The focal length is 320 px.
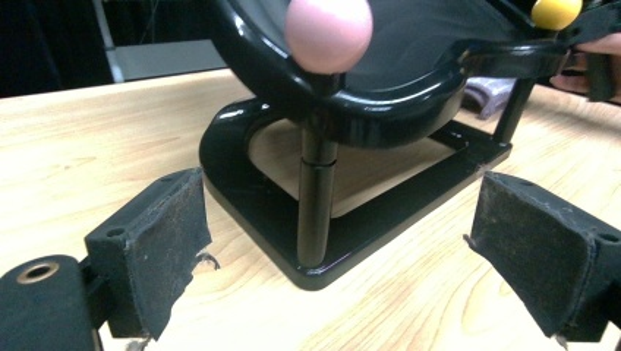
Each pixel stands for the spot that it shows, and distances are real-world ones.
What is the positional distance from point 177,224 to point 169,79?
1.412 feet

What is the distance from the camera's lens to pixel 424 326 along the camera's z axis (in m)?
0.159

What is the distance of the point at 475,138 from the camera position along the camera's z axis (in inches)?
12.58

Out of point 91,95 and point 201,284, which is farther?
point 91,95

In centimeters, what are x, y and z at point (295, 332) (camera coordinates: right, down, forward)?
(-0.8, 7.6, 15.3)

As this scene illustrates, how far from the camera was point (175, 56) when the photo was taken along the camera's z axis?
1586 mm

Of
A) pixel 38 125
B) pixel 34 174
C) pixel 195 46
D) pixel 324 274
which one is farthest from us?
pixel 195 46

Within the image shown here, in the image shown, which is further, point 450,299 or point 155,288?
point 450,299

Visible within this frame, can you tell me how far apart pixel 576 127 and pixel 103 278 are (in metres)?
0.500

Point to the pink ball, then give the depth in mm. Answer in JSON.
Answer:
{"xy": [330, 32], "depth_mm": 102}

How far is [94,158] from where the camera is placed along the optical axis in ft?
0.885

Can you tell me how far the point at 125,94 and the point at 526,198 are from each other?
43.9 centimetres

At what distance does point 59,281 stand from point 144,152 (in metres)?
0.250

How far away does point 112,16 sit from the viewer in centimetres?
149.6

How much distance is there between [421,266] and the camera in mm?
192

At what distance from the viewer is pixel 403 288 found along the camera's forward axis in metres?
0.178

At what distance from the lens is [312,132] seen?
0.126 meters

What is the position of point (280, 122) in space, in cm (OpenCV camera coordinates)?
(-3.3, -6.0, 35.3)
